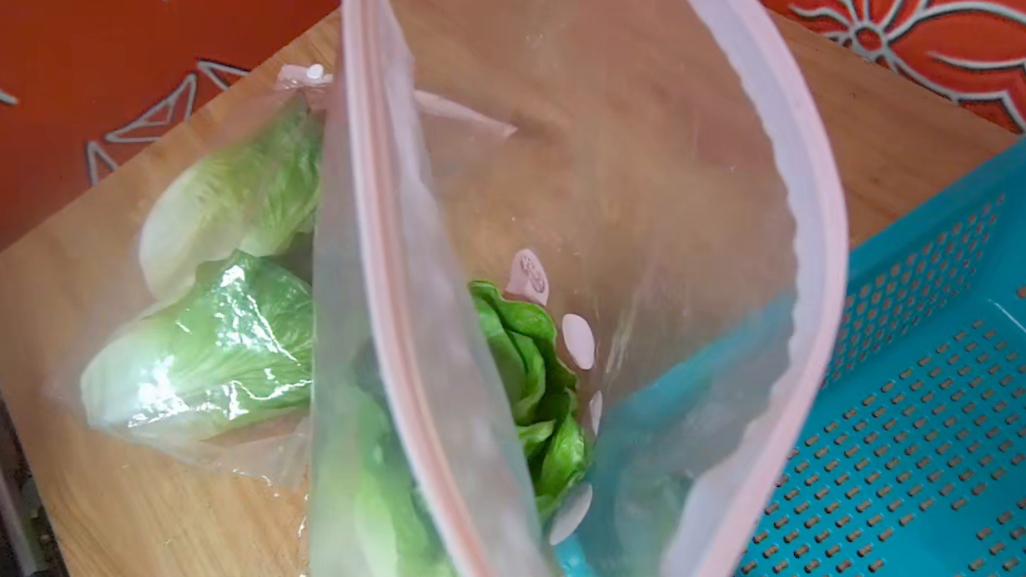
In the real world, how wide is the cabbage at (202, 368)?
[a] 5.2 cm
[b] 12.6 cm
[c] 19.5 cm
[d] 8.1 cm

[d] 8.1 cm

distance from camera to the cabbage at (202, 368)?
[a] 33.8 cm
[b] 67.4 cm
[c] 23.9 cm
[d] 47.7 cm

[a] 33.8 cm

